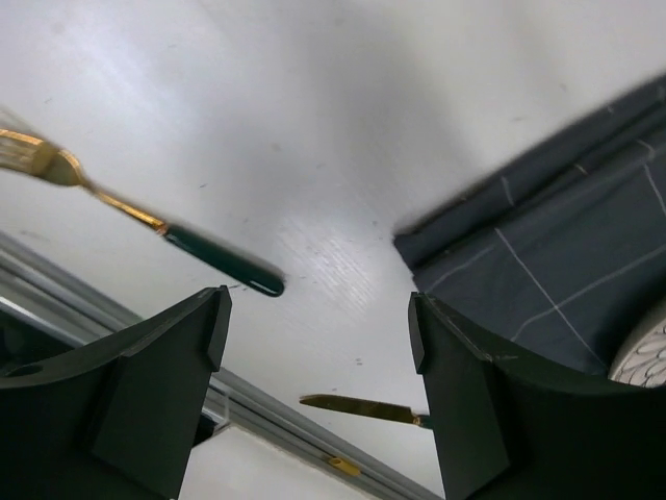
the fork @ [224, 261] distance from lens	25.9 centimetres
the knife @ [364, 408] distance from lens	36.9 centimetres
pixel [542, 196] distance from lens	23.5 centimetres
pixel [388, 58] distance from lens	19.9 centimetres
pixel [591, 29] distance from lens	19.6 centimetres
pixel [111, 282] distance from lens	27.1 centimetres
